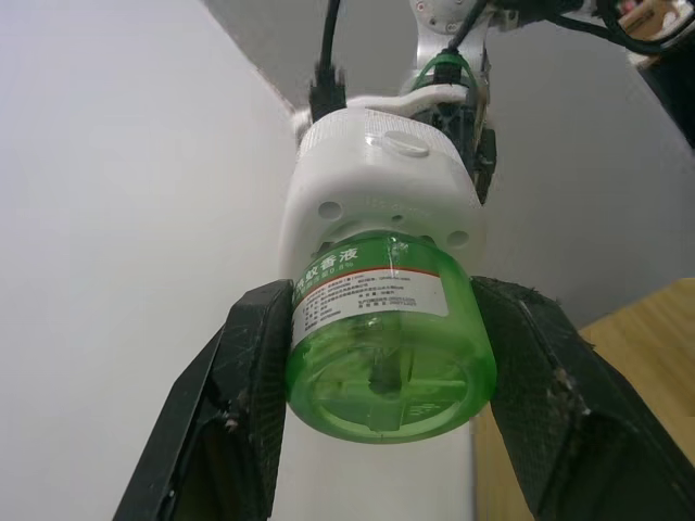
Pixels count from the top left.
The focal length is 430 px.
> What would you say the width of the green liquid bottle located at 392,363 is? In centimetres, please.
3.5 centimetres.
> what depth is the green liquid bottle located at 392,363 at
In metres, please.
0.075 metres.
